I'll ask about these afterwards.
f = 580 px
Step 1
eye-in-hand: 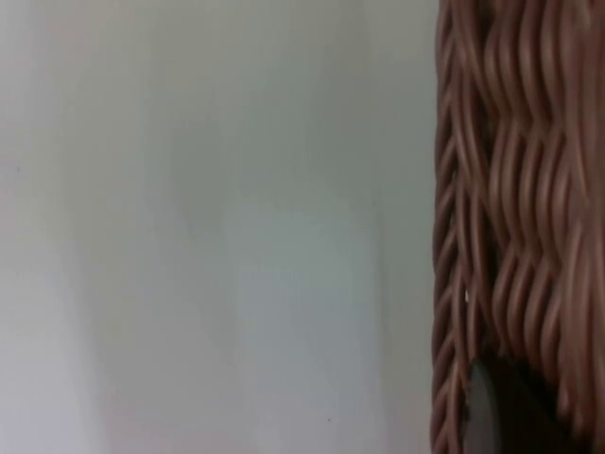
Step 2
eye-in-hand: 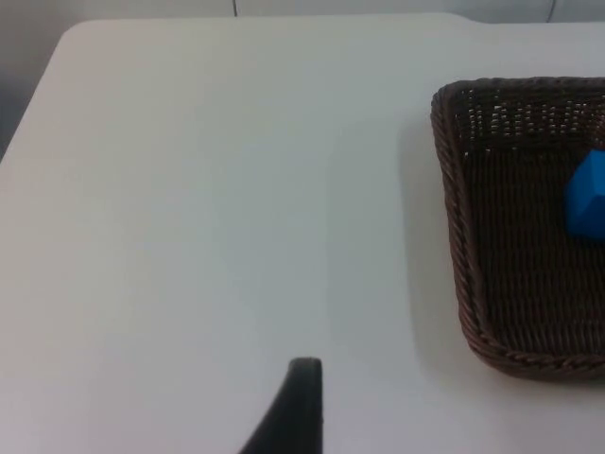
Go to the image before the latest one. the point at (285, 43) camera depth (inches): 7.7
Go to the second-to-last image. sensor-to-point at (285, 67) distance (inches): 7.8
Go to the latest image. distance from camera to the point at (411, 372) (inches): 16.7
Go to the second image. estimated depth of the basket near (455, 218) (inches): 17.0
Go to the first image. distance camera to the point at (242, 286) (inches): 8.2
